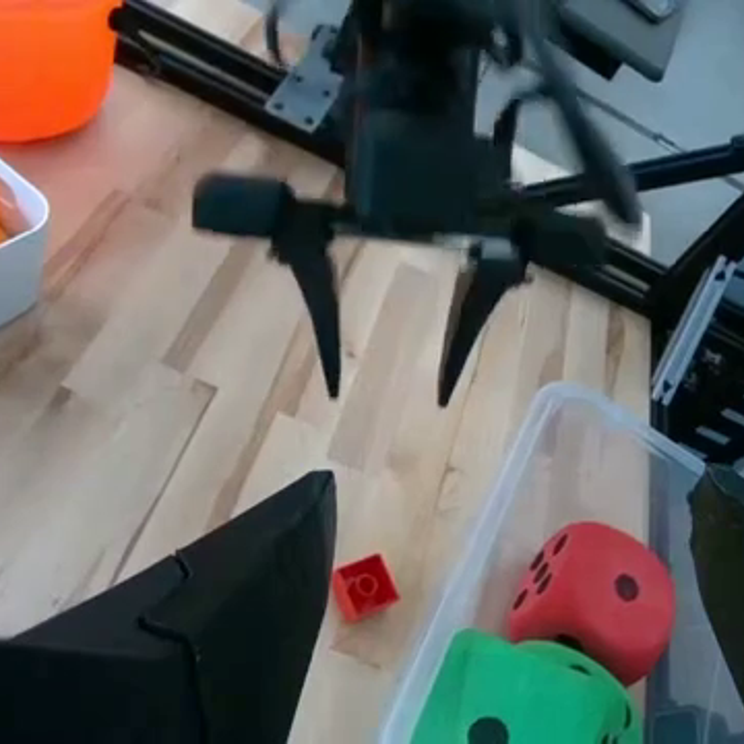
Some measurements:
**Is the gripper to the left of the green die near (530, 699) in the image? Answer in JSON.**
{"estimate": true}

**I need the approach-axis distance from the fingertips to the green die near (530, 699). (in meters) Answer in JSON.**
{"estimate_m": 0.129}

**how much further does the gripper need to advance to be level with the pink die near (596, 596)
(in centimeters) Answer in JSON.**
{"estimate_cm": 24.2}

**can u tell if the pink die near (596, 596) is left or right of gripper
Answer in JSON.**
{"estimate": "right"}

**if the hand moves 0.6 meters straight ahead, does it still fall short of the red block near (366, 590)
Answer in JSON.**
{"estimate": false}

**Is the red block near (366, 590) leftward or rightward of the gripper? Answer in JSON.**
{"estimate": "left"}

